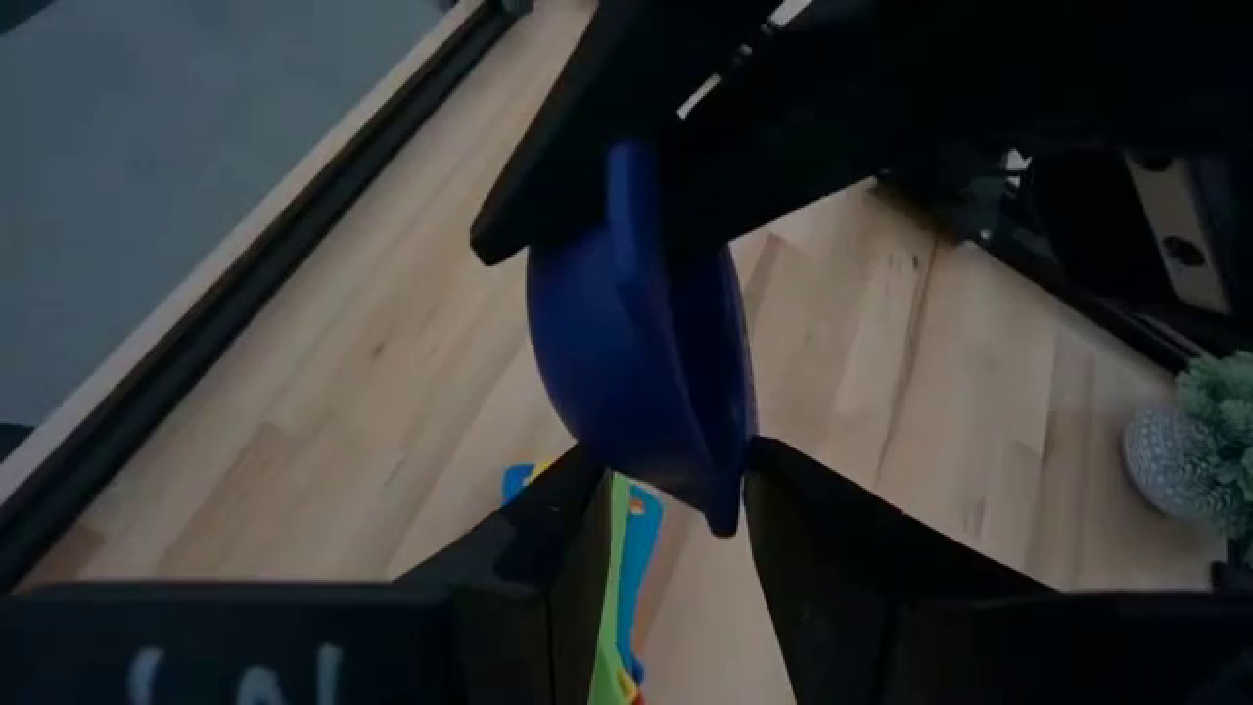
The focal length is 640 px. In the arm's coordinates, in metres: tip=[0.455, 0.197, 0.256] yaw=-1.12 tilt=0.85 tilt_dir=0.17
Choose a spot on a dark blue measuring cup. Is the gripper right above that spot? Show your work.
Dark blue measuring cup: at (637, 316)
Spot straight below the gripper: (689, 469)
Gap right in the image ≈ -0.022 m
Gap up in the image ≈ 0.003 m
Image right, in the arm's axes = (cos(yaw), sin(yaw)) = (cos(-1.12), sin(-1.12)) = (0.436, -0.900)
Image up, in the arm's axes = (-sin(yaw), cos(yaw)) = (0.900, 0.436)
Move = gap right · image right + gap up · image up = -0.022 · (0.436, -0.900) + 0.003 · (0.900, 0.436) = (-0.007, 0.021) m
Target = tip + move = (0.455, 0.197) + (-0.007, 0.021) = (0.448, 0.218) m
Length of the move = √((-0.007)² + 0.021²) = 0.022 m
Lined up (within 0.02 m)? 0.022 ≥ 0.02, so no
